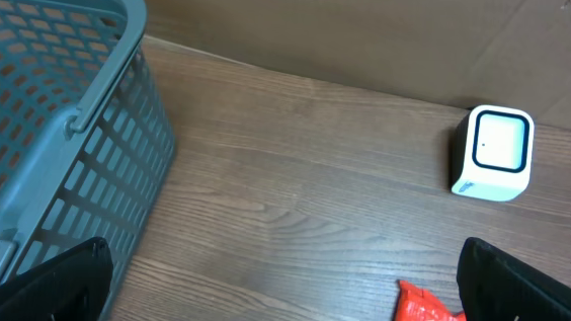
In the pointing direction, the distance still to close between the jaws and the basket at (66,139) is 6.7 in.
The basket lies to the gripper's left.
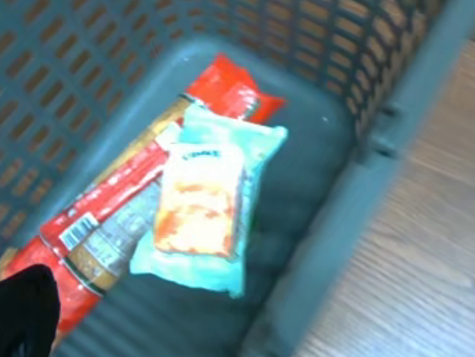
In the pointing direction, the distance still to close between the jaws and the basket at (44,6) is 10.6 in.
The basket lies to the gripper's left.
